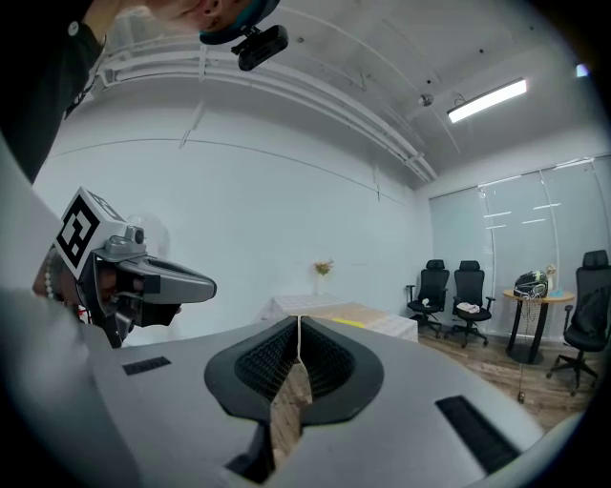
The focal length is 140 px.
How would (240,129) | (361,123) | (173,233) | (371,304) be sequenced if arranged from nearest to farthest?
(173,233) < (240,129) < (361,123) < (371,304)

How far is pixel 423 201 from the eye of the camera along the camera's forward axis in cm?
228.5

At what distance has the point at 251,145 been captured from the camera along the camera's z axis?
1.227 metres

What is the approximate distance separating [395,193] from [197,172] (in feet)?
8.940

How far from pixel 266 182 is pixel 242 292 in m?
1.007

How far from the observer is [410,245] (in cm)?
217.4

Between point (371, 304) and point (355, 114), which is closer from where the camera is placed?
point (355, 114)

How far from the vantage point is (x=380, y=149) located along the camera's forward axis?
210.6 cm

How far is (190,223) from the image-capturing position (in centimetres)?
98.8

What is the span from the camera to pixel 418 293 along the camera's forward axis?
2.228 m

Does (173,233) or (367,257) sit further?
(367,257)

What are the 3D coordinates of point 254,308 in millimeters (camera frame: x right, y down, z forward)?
(-421, 556, 1145)

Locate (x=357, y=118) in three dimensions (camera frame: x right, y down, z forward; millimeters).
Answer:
(624, -1448, 1294)

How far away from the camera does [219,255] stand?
1069 millimetres

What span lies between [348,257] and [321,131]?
1.666m

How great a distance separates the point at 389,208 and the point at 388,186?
1.295 feet

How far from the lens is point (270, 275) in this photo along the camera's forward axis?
1.227 m

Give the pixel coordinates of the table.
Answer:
(344, 319)
